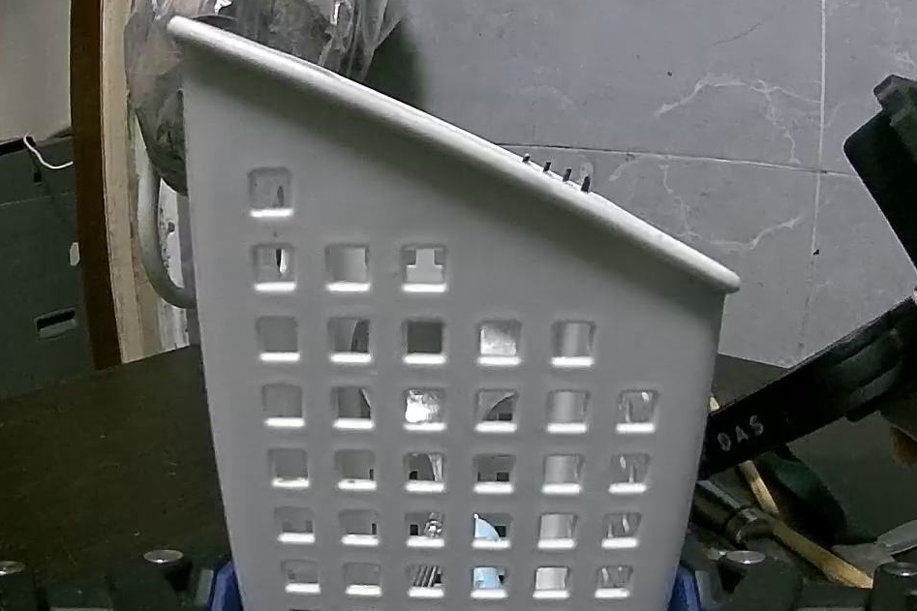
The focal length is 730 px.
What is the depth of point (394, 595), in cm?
10.1
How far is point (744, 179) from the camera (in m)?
0.476
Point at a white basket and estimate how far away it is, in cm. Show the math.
Pixel: (460, 362)
Opposite edges: (206, 381), (711, 373)
Apparent size = √((711 - 206)² + (381 - 373)²) = 505 px
Real size ≈ 6.6 cm
Depth = focal length · real size / apparent size = 730 · 6.6 / 505 = 9.5 cm
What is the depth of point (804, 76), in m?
0.428
